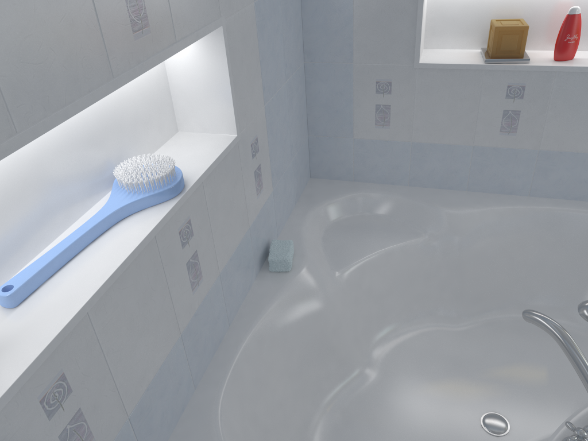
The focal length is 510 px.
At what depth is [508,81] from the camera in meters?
1.95

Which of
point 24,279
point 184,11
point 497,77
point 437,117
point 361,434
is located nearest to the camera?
point 24,279

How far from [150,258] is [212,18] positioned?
635mm

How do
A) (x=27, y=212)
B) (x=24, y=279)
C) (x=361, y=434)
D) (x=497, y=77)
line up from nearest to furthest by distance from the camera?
(x=24, y=279) → (x=27, y=212) → (x=361, y=434) → (x=497, y=77)

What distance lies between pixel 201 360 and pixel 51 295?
1.97 ft

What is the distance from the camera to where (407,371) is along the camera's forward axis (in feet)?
6.49

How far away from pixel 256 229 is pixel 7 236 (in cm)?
91

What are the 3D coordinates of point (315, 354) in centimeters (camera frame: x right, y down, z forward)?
(8, 48, 184)

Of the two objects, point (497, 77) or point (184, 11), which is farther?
point (497, 77)

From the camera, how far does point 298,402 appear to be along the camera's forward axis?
1.77 metres

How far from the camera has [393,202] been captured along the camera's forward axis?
227 centimetres

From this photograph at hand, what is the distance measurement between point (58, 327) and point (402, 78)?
1635 mm

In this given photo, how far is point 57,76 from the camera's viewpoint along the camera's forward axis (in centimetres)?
82

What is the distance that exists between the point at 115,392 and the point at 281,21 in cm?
135

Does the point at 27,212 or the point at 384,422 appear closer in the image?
the point at 27,212

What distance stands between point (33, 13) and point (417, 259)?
171 cm

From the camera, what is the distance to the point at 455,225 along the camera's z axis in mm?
2121

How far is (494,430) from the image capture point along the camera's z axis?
1.74m

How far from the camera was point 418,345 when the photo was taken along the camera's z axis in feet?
6.83

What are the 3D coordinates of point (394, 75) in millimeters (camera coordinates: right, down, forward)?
(406, -588, 2064)

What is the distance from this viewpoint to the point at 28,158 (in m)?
1.02

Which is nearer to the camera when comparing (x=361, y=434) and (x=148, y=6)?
(x=148, y=6)

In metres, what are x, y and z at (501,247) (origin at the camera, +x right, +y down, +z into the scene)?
(0.87, 0.11, 2.14)
